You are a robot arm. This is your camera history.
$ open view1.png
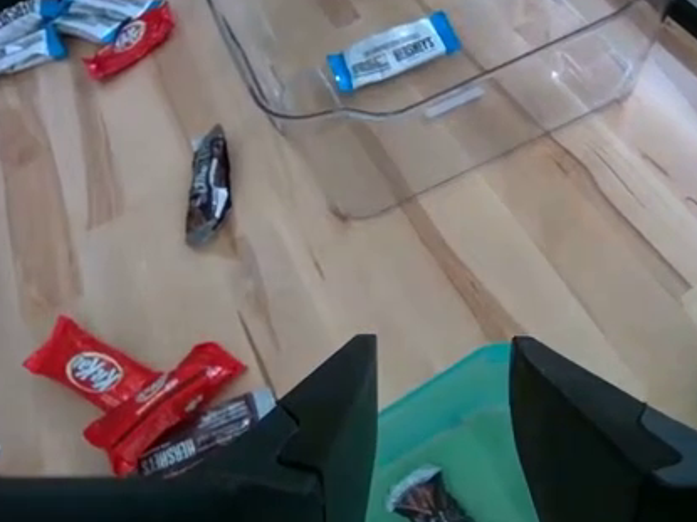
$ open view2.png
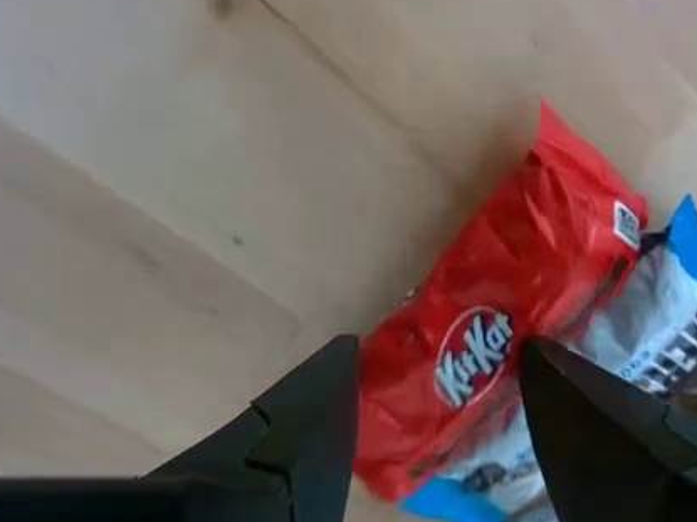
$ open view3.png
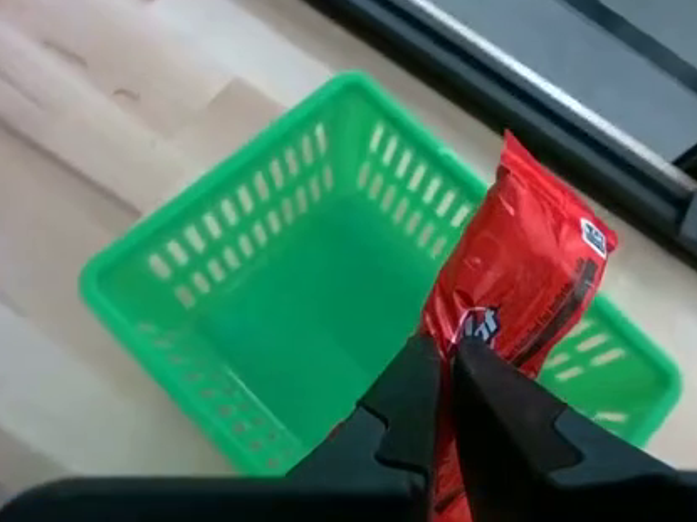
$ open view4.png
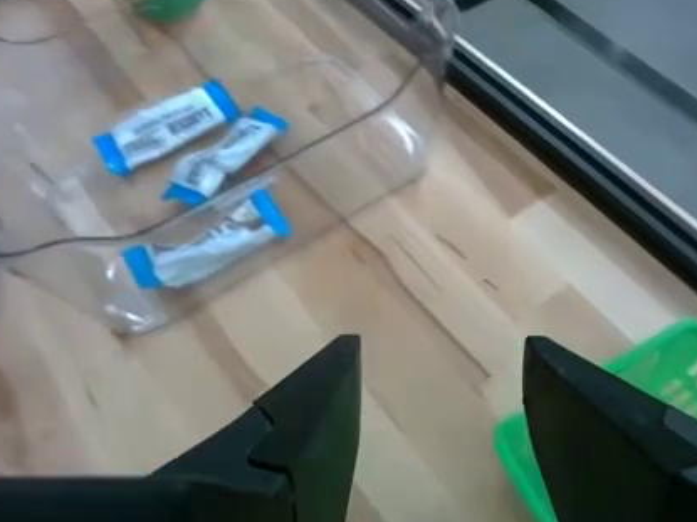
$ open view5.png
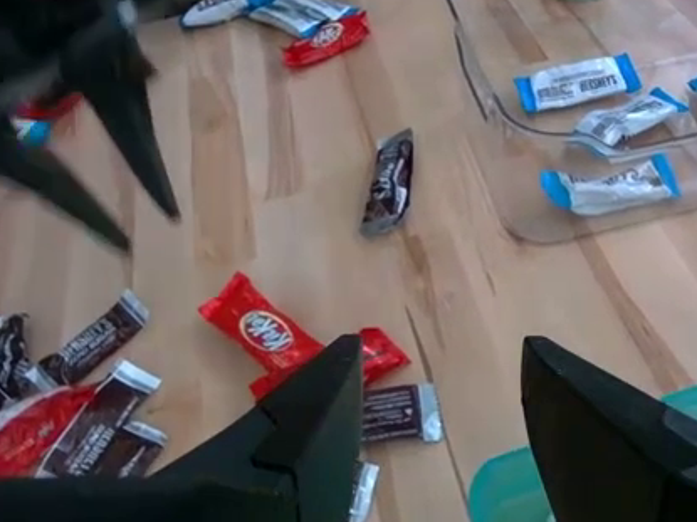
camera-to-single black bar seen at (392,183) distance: 38 centimetres.
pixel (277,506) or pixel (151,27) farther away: Pixel (151,27).
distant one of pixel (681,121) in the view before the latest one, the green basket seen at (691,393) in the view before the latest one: Pixel (681,121) in the view before the latest one.
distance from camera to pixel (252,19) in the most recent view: 55 centimetres.
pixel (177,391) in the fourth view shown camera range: 30 centimetres.
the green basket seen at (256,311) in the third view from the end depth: 21 centimetres.
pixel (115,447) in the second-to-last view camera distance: 29 centimetres.
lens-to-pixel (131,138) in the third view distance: 24 centimetres.
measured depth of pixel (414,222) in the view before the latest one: 34 centimetres.
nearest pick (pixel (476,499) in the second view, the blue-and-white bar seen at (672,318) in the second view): The blue-and-white bar seen at (672,318) in the second view.
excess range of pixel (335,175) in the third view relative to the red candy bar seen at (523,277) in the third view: 11 centimetres.
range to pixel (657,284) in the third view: 23 centimetres.
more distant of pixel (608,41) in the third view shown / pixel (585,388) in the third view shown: Pixel (608,41) in the third view shown.
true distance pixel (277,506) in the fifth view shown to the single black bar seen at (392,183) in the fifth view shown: 34 centimetres.
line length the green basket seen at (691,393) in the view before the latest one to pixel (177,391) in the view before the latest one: 26 centimetres.
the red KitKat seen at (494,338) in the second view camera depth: 10 centimetres.
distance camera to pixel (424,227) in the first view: 33 centimetres.
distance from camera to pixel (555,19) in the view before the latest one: 164 centimetres.
